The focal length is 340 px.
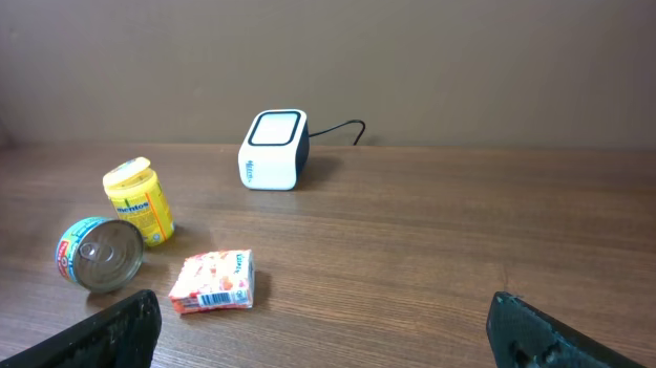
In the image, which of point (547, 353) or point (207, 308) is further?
point (207, 308)

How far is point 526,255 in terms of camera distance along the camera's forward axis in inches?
13.76

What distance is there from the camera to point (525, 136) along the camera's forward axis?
1.865 ft

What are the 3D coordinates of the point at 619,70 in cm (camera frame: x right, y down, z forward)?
(42.1, -16.4, 49.1)

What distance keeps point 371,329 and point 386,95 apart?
0.415 metres

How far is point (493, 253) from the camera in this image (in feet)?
1.170

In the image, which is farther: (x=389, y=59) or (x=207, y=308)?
(x=389, y=59)

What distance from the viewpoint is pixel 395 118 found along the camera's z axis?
608mm

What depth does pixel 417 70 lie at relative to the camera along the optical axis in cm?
55.9

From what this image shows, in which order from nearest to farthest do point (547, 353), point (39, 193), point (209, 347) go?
point (547, 353) < point (209, 347) < point (39, 193)

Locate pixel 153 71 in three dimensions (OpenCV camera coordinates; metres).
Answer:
(-0.354, -0.228, 0.682)

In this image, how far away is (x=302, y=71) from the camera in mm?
607

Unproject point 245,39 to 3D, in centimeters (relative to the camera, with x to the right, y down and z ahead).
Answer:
(-14.8, -25.9, 60.4)

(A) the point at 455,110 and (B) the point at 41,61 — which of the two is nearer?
(A) the point at 455,110

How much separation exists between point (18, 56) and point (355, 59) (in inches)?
30.04

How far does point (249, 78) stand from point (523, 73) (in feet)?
1.525

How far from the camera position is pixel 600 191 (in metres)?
0.437

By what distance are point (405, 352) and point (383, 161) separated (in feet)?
1.133

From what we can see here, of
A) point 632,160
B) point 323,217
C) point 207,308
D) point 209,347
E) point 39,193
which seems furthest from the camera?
point 39,193

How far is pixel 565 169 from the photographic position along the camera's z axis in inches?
19.40

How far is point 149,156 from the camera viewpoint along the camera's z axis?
2.268ft

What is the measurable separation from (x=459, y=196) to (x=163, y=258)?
0.381 metres

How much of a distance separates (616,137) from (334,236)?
485 millimetres
